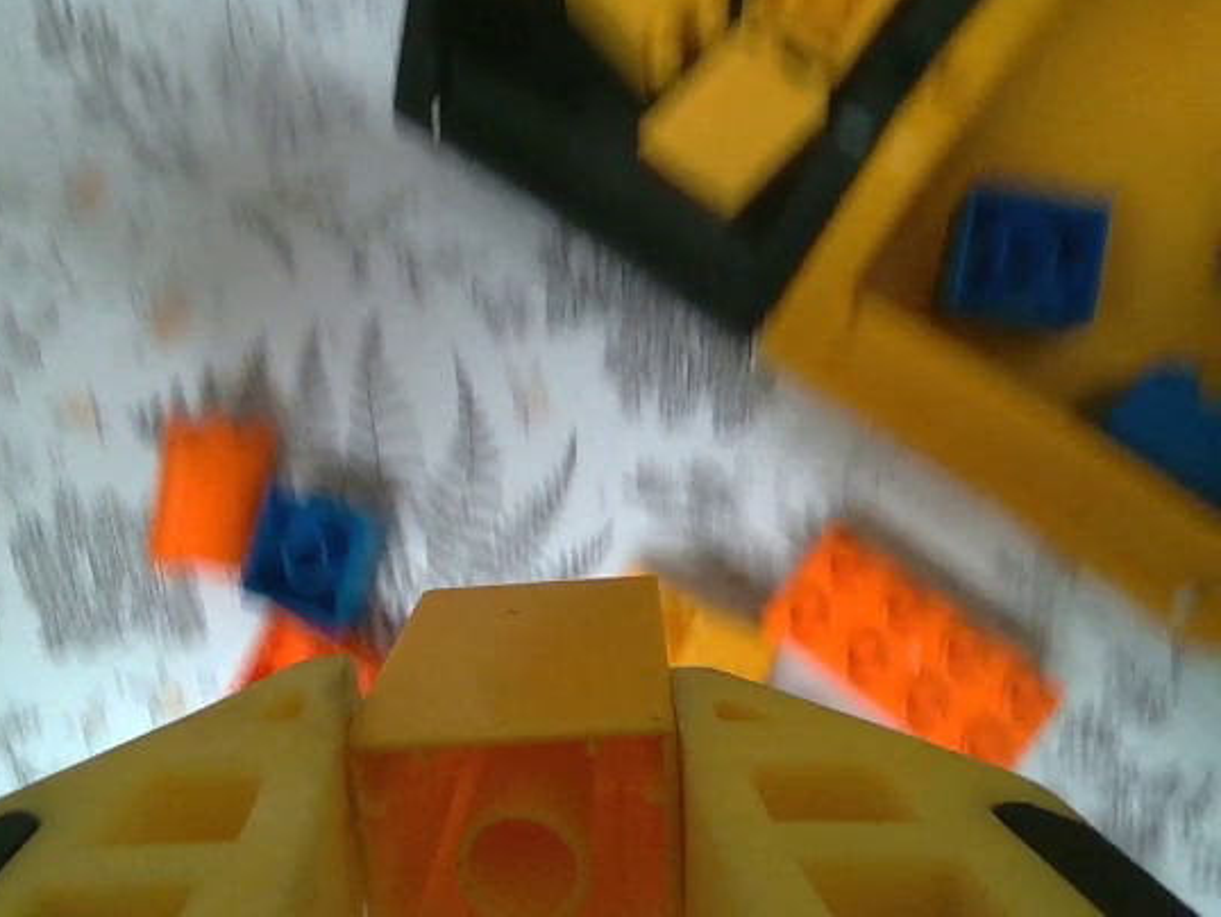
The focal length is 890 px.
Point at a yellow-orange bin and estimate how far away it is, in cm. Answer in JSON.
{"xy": [1076, 78], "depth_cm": 23.8}
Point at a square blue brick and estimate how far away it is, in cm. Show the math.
Pixel: (1026, 253)
Edges: (950, 249), (1101, 270)
Apparent size = √((1101 - 950)² + (270 - 249)²) = 152 px
Physical size ≈ 3.4 cm
Depth = focal length × physical size / apparent size = 890 × 3.4 / 152 = 19.9 cm
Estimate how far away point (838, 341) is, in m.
0.20
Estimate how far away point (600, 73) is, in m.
0.27
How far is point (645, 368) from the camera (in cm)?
25.4
